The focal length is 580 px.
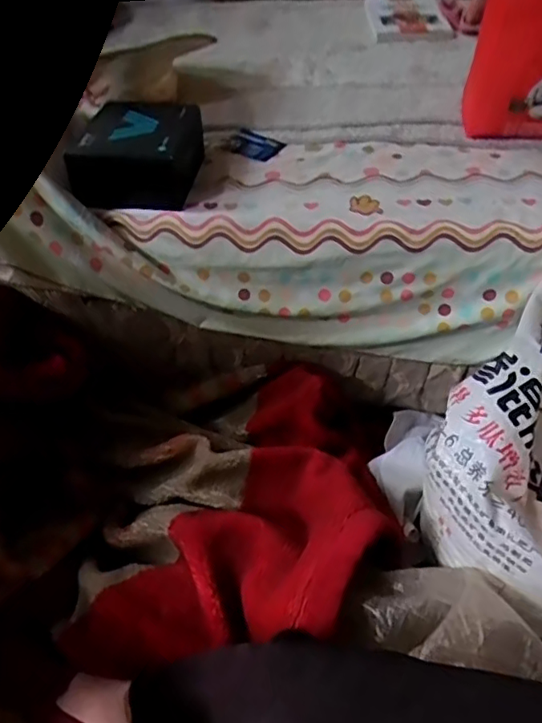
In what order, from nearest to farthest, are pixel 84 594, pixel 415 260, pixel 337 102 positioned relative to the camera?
pixel 84 594, pixel 415 260, pixel 337 102

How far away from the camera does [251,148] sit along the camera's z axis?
0.98m

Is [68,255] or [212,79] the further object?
[212,79]

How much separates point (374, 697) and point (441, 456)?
328 millimetres

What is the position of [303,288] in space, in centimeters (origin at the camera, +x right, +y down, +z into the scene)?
(4.7, -10.6, 83.6)

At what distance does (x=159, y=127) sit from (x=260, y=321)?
1.036ft

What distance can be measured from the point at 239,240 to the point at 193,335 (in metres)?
0.18

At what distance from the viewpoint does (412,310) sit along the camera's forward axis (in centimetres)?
85.0

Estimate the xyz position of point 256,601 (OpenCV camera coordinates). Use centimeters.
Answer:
(-1.6, 26.6, 63.8)

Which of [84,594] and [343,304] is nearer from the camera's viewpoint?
[84,594]

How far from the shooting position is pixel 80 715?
0.66 meters

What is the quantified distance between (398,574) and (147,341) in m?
0.54

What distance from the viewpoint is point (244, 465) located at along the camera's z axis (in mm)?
794

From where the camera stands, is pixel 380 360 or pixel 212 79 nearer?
pixel 380 360

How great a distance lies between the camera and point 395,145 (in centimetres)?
93.9

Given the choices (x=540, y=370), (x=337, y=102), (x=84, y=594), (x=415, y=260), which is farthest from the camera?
(x=337, y=102)

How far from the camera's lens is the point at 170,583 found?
0.71 metres

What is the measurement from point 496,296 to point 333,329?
0.770 feet

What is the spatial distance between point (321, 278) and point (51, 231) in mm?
384

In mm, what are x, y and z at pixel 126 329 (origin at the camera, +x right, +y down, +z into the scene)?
(-239, -52, 953)

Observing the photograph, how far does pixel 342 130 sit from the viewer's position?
991mm

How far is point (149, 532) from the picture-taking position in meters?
0.74

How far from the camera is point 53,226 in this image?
2.630 feet
